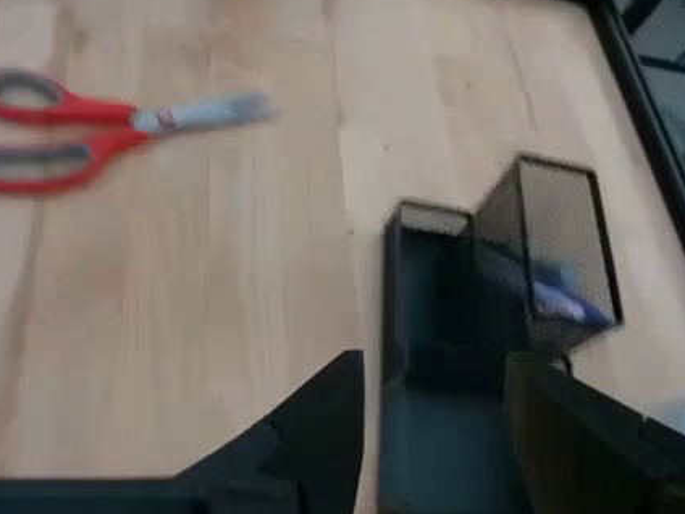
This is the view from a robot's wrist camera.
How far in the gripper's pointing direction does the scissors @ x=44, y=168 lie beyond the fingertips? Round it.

roughly 9 inches

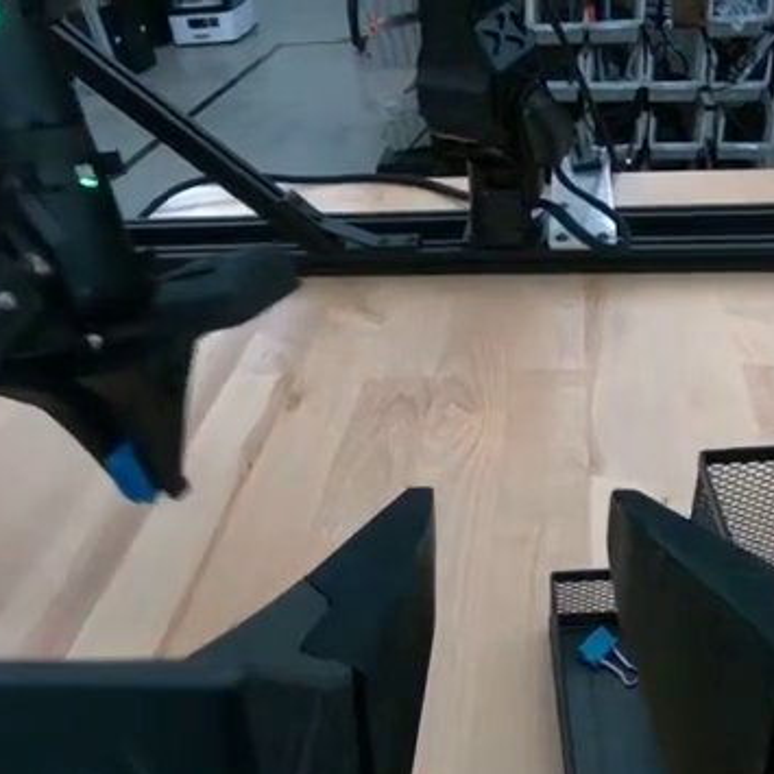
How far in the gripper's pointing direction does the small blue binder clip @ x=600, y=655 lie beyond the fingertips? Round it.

roughly 5 inches

